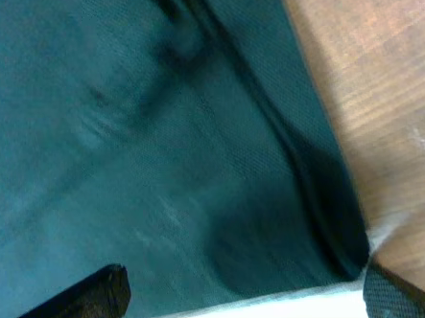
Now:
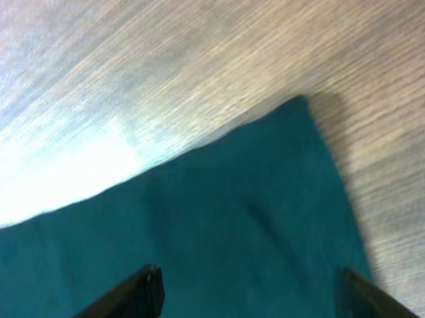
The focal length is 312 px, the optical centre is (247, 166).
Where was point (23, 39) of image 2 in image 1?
out of view
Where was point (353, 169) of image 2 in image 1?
out of view
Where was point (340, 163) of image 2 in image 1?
out of view
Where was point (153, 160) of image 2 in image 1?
out of view
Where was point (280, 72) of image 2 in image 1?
out of view
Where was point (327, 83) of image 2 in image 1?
out of view
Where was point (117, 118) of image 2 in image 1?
out of view
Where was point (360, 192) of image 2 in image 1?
out of view
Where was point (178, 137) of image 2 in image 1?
out of view
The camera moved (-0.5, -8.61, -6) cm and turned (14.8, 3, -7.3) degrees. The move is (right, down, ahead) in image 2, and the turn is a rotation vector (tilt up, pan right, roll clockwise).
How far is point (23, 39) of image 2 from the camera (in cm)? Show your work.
In image 1: out of view, so can't triangulate
Estimated depth ≈ 23.2 cm
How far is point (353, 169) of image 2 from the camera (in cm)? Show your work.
In image 1: out of view, so can't triangulate
Estimated depth ≈ 14.2 cm
